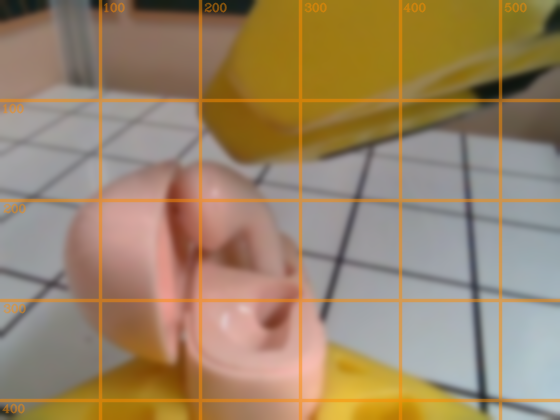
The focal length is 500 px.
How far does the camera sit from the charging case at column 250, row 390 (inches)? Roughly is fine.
3 inches
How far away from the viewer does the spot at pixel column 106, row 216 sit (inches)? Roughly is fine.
3 inches
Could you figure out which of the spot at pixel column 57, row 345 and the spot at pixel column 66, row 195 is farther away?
The spot at pixel column 66, row 195
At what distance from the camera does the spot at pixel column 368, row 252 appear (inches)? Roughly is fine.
16 inches
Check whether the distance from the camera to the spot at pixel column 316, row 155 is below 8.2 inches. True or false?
True
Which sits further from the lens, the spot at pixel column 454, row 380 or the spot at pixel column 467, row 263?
The spot at pixel column 467, row 263
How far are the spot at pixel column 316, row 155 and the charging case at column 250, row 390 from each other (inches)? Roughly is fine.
2 inches
